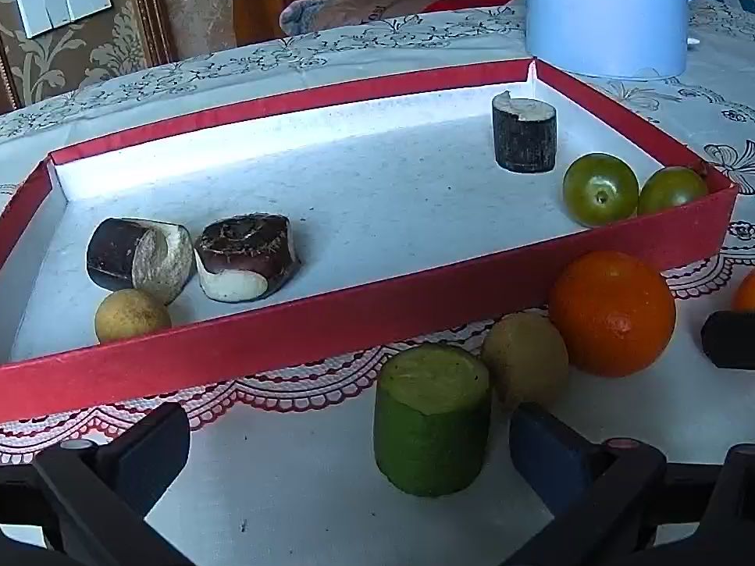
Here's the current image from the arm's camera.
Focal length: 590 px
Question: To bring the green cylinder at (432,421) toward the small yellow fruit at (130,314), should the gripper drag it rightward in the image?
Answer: No

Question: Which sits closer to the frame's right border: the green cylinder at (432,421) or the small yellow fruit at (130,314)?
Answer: The green cylinder

